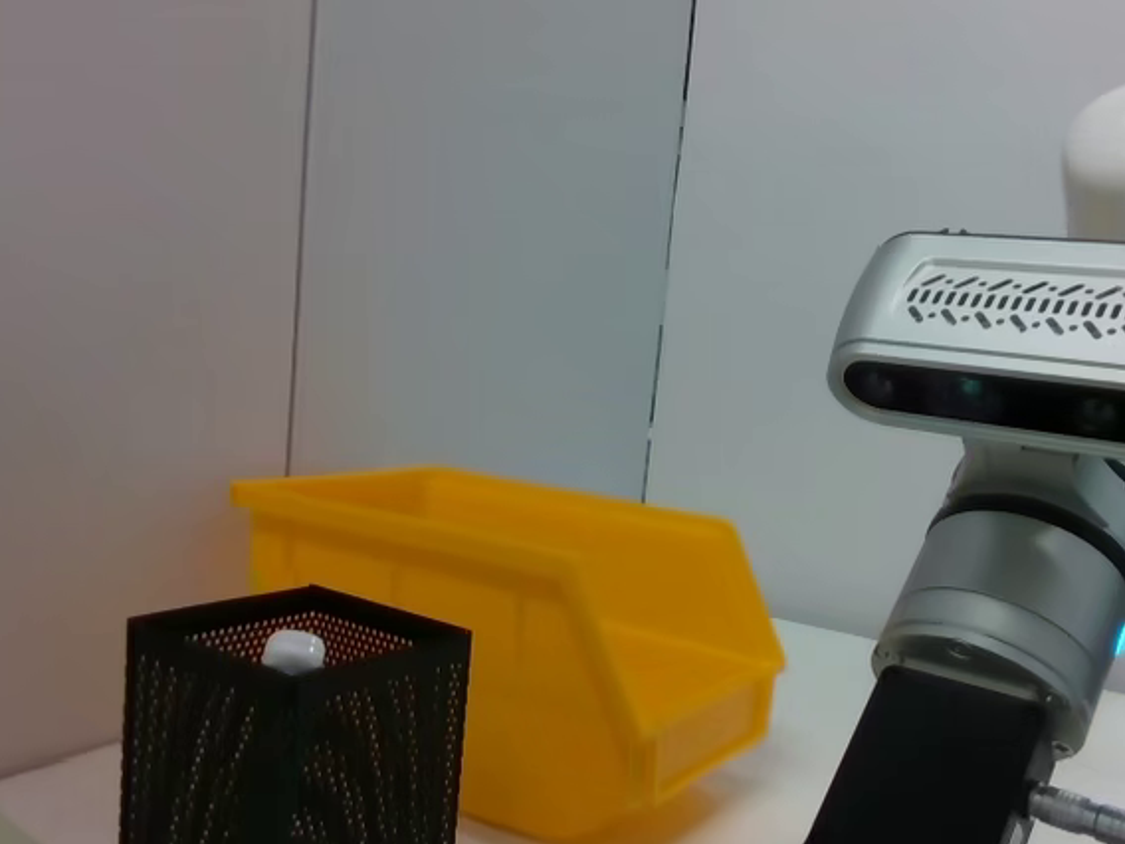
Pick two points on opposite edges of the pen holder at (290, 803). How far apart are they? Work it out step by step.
Real size ≈ 9.8 cm
Edges: (122, 765), (459, 778)
Apparent size = √((459 - 122)² + (778 - 765)²) = 337 px
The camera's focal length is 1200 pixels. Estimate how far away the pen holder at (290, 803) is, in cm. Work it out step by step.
Distance = focal length · real size / apparent size = 1200 · 9.8 / 337 = 34.9 cm
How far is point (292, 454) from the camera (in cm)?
61.9
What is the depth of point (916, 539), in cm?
89.3
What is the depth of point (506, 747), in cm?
48.0
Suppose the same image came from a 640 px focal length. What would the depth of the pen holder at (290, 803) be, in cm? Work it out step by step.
Distance = focal length · real size / apparent size = 640 · 9.8 / 337 = 18.6 cm
